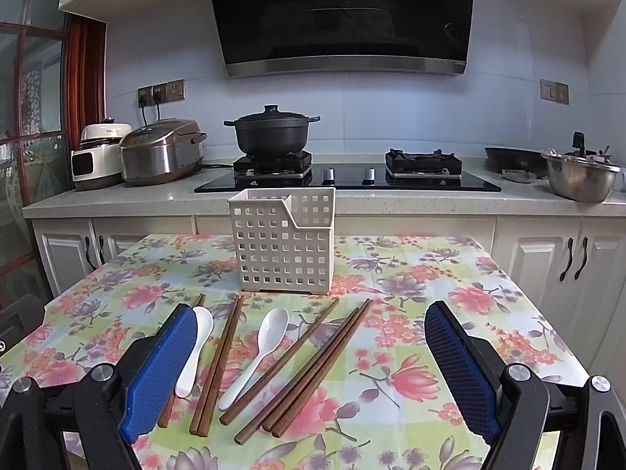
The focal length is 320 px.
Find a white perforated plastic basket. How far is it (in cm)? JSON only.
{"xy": [282, 230], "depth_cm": 44.8}
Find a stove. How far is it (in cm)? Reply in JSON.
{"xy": [436, 170], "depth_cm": 86.0}
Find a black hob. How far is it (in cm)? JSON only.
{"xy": [225, 184], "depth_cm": 86.6}
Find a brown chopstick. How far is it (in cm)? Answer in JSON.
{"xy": [242, 402], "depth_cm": 26.7}
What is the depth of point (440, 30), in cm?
90.2
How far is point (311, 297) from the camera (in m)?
0.47
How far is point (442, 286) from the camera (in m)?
0.48
